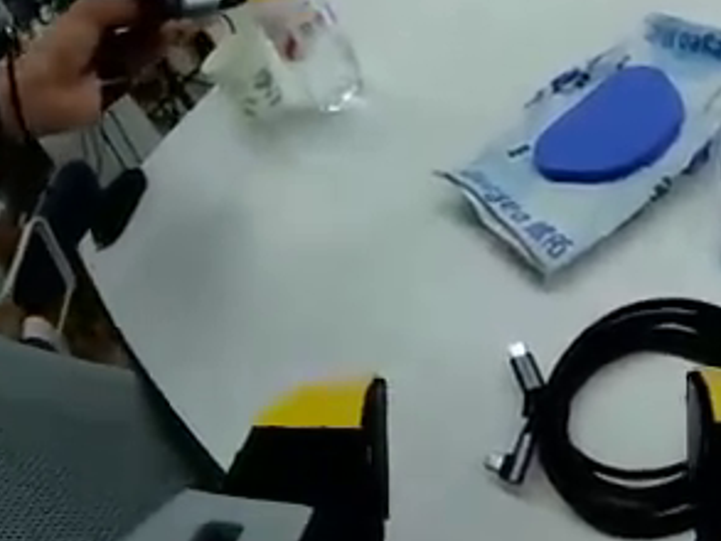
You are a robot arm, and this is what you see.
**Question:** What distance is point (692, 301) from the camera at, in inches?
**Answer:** Somewhere near 8.1 in.

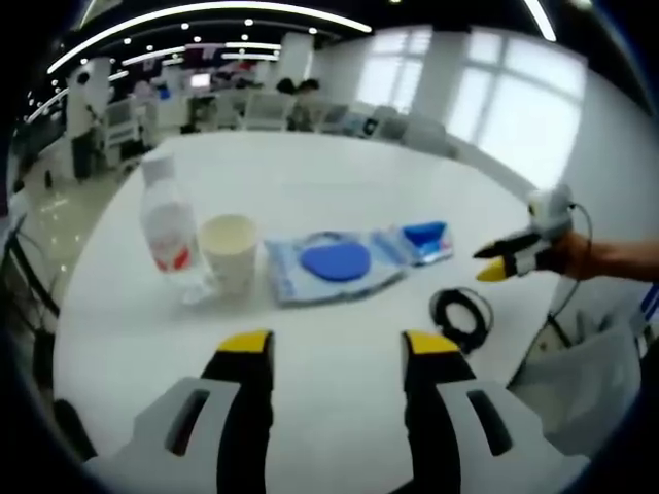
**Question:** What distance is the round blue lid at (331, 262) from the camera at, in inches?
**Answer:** Somewhere near 12.3 in.

